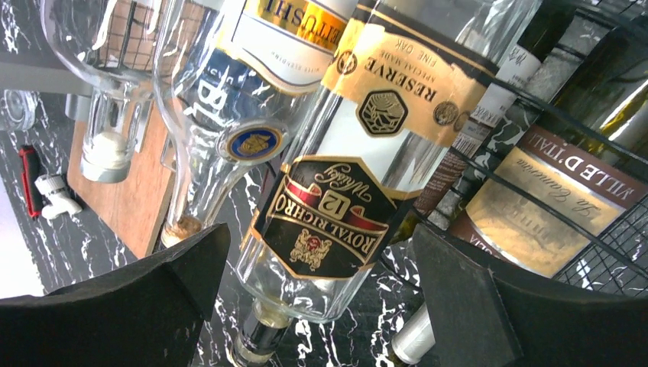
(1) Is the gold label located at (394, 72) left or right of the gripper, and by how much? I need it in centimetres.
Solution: 2.9 centimetres right
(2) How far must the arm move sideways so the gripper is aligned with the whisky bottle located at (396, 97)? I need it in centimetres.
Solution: 3.1 centimetres right
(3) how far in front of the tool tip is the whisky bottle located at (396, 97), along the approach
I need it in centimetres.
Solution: roughly 3.0 centimetres
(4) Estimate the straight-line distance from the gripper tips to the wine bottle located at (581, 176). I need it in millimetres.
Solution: roughly 148 millimetres
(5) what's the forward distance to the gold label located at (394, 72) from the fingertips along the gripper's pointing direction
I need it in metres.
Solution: roughly 0.034 metres
